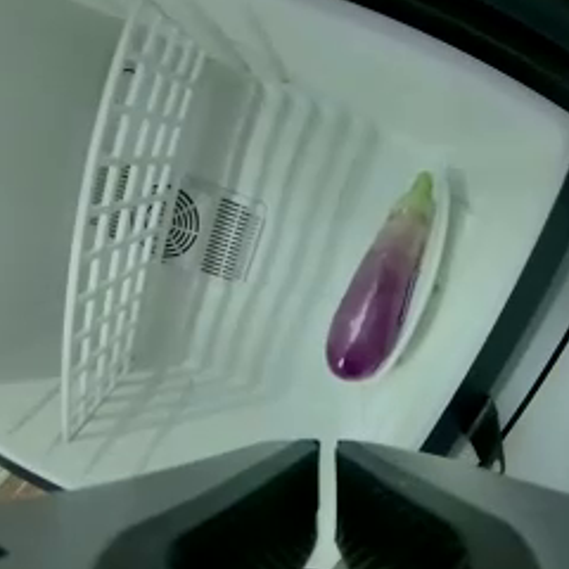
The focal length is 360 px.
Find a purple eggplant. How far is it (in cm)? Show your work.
Location: (380, 304)
Opposite edges: (346, 378), (428, 173)
Span in the image = √((428 − 346)² + (378 − 173)²) = 221 px
Real span ≈ 17.4 cm
Depth = focal length × real span ÷ span in the image = 360 × 17.4 ÷ 221 = 28.3 cm
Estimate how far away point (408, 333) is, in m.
0.256
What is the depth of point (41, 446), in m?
0.243
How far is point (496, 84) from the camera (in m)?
0.155
